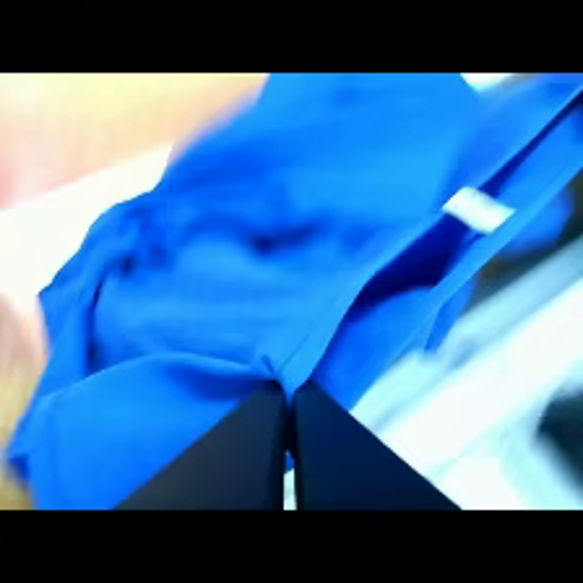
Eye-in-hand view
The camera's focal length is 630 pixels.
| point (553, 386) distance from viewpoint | 67.5 cm |
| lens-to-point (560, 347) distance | 69.4 cm |
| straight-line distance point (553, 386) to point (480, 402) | 9.0 cm |
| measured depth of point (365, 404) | 62.8 cm |
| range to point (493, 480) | 63.2 cm |
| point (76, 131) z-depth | 62.5 cm |
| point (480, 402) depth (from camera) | 65.4 cm |
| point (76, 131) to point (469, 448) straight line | 50.7 cm |
